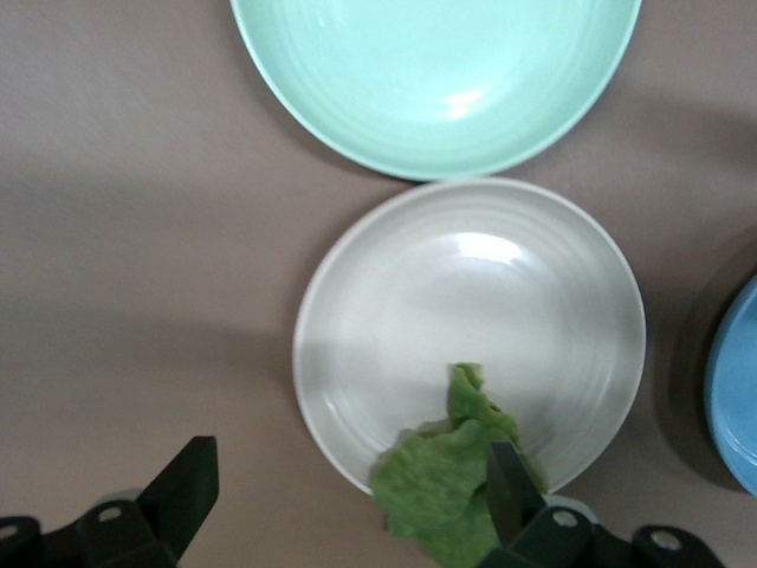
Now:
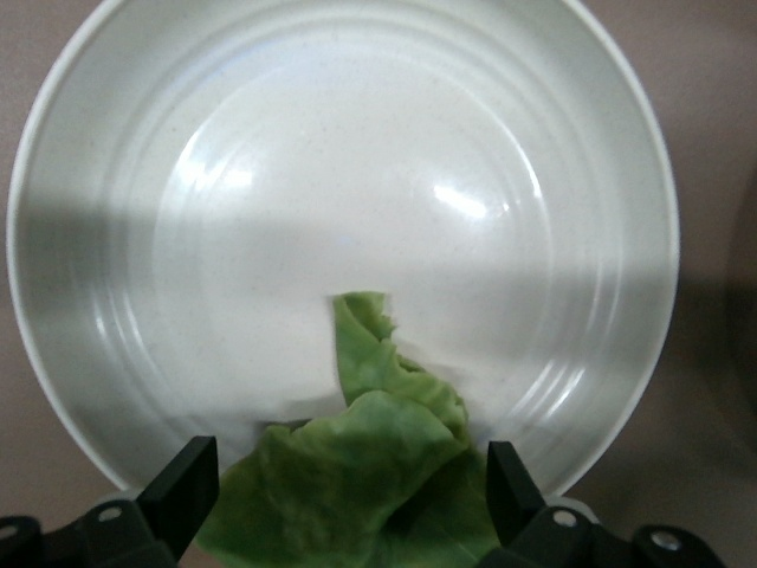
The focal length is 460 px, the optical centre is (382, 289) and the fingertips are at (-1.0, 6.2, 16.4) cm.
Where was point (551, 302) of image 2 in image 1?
[571, 373]
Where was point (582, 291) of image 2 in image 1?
[589, 369]
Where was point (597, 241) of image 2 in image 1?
[601, 341]
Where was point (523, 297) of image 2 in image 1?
[556, 368]
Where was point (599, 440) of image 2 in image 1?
[596, 449]
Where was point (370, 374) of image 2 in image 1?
[470, 409]
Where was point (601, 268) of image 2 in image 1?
[602, 357]
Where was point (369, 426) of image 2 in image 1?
[469, 439]
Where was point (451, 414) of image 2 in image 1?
[513, 433]
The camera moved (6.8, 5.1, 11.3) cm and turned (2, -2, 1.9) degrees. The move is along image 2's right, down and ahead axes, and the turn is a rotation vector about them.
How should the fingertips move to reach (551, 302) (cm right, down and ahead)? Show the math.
Same point in image 1: (571, 373)
Lens distortion: small
Without the rotation = (571, 373) rotated by (-2, 2, -1.9) degrees = (594, 384)
Disparity in y = 384 - 302 = 82 px
Pixels from centre = 384 - 289 = 95 px
Depth = (focal length * move down - pixels from centre * move ahead) / disparity = (460 * 5.1 - 95 * 11.3) / 82 = (2346 - 1073.5) / 82 = 1272.5 / 82 = 15.5 cm
Right of the camera = (x - centre x) * depth / focal length = (551 - 382) * 15.5 / 460 = 5.7 cm
Down from the camera = (y - centre y) * depth / focal length = (302 - 289) * 15.5 / 460 = 0.4 cm
From the fingertips = (right, down, depth) - fingertips = (5.7, 0.4, 15.5) - (-1.0, 6.2, 16.4) = (6.7, -5.8, -0.9) cm
If I closed now, would that point be between the fingertips? no
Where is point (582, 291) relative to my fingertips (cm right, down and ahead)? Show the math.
Same point in image 1: (589, 369)
Lens distortion: small
Without the rotation = (589, 369) rotated by (-2, 2, -1.9) degrees = (613, 380)
Disparity in y = 380 - 291 = 89 px
Pixels from centre = 380 - 289 = 91 px
Depth = (focal length * move down - pixels from centre * move ahead) / disparity = (460 * 5.1 - 91 * 11.3) / 89 = (2346 - 1028.3) / 89 = 1317.7 / 89 = 14.8 cm
Right of the camera = (x - centre x) * depth / focal length = (582 - 382) * 14.8 / 460 = 6.4 cm
Down from the camera = (y - centre y) * depth / focal length = (291 - 289) * 14.8 / 460 = 0.1 cm
From the fingertips = (right, down, depth) - fingertips = (6.4, 0.1, 14.8) - (-1.0, 6.2, 16.4) = (7.4, -6.1, -1.6) cm
If I closed now, would that point be between the fingertips? no
